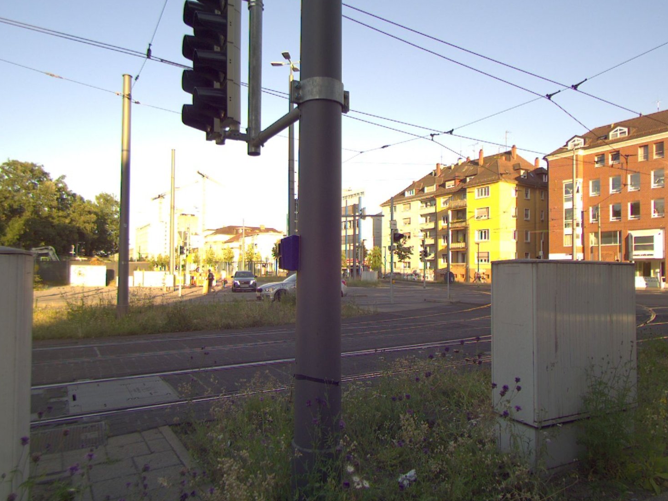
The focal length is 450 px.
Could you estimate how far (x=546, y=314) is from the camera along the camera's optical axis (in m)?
3.12

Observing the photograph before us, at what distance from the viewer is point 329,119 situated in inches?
100

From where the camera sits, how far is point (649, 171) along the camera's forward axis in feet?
187

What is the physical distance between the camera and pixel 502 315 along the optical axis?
10.6ft

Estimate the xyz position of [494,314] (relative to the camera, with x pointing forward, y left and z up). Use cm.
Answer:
(330, -116, -44)

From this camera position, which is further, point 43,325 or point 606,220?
point 606,220

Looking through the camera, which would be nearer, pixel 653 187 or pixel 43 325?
pixel 43 325

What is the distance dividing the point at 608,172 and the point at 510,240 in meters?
16.4

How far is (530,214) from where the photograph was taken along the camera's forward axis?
7282cm

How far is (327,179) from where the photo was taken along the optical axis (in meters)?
2.54

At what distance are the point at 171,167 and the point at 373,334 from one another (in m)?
29.6

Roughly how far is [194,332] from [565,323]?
7892 millimetres

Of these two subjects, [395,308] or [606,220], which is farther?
[606,220]

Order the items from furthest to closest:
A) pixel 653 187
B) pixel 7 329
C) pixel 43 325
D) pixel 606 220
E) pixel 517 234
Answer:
pixel 517 234
pixel 606 220
pixel 653 187
pixel 43 325
pixel 7 329

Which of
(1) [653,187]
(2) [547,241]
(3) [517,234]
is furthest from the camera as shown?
(3) [517,234]

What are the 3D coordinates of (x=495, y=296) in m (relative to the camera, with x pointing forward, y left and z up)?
(3.29, -1.16, -0.32)

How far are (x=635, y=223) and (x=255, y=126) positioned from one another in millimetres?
62478

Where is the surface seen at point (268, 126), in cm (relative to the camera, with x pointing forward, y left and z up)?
(321, 48, 85)

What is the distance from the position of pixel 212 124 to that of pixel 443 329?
8.21 m

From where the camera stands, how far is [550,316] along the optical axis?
3.12m

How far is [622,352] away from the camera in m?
7.10

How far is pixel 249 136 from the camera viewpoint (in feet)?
11.5

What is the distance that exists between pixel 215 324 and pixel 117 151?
5.37m
